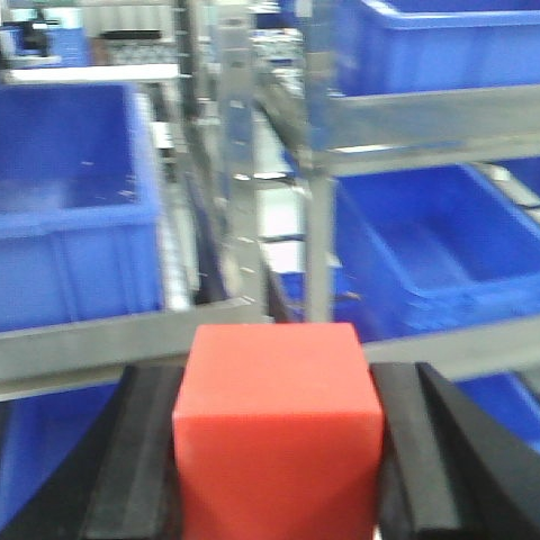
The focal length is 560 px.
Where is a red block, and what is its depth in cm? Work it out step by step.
Position in the image: (279, 415)
Opposite edges: (174, 431), (381, 431)
Apparent size = 381 - 174 = 207 px
Actual size ~ 3.3 cm
Depth = focal length * actual size / apparent size = 560 * 3.3 / 207 = 8.9 cm
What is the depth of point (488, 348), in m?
0.94
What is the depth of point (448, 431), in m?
0.09
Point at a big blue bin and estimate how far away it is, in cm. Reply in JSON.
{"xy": [19, 194], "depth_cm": 97.4}
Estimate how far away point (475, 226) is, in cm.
125.3
